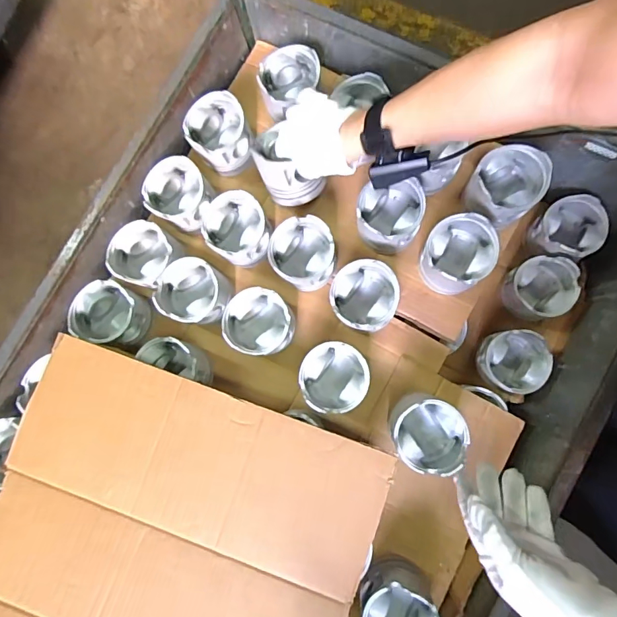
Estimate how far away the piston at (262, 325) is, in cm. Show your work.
Endpoints: (221, 321), (295, 321)
Physical size ~ 10.8 cm
Apparent size = 295 - 221 = 74 px
Focal length ~ 410 px
Distance from the camera = focal length * physical size / apparent size = 410 * 10.8 / 74 = 59.8 cm
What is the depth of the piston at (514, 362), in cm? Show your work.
Endpoints: (475, 362), (553, 362)
Physical size ~ 12.1 cm
Apparent size = 553 - 475 = 78 px
Distance from the camera = focal length * physical size / apparent size = 410 * 12.1 / 78 = 63.6 cm
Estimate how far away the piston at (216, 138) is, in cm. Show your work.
Endpoints: (222, 90), (222, 175)
Physical size ~ 13.3 cm
Apparent size = 175 - 90 = 85 px
Distance from the camera = focal length * physical size / apparent size = 410 * 13.3 / 85 = 64.2 cm
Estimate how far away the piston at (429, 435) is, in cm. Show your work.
Endpoints: (422, 393), (422, 473)
Physical size ~ 10.8 cm
Apparent size = 473 - 393 = 80 px
Distance from the camera = focal length * physical size / apparent size = 410 * 10.8 / 80 = 55.4 cm
